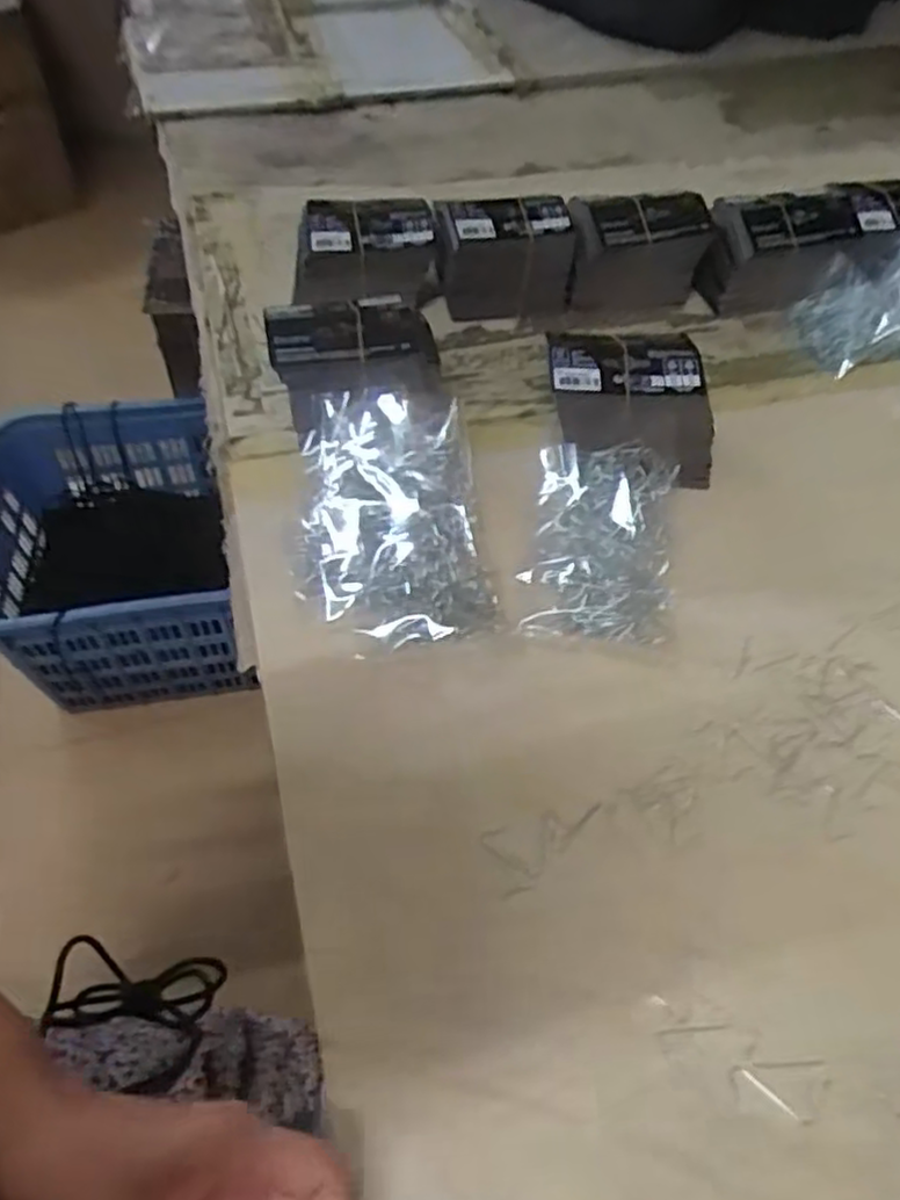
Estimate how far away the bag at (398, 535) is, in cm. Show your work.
Opposite edges: (398, 389), (398, 648)
Physical size ≈ 16.2 cm
Size in the image = 648 - 389 = 259 px
Focal length ≈ 830 px
Distance from the camera = focal length · physical size / size in the image = 830 · 16.2 / 259 = 51.9 cm
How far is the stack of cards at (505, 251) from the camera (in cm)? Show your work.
Opposite edges: (441, 258), (574, 258)
Physical size ≈ 11.1 cm
Size in the image = 574 - 441 = 133 px
Distance from the camera = focal length · physical size / size in the image = 830 · 11.1 / 133 = 69.3 cm
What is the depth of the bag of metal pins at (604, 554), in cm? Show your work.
Opposite edges: (599, 451), (600, 639)
Physical size ≈ 11.8 cm
Size in the image = √((600 - 599)² + (639 - 451)²) = 188 px
Distance from the camera = focal length · physical size / size in the image = 830 · 11.8 / 188 = 52.1 cm
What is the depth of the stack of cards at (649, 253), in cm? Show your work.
Opposite edges: (574, 227), (712, 227)
Physical size ≈ 11.7 cm
Size in the image = 712 - 574 = 138 px
Distance from the camera = focal length · physical size / size in the image = 830 · 11.7 / 138 = 70.4 cm
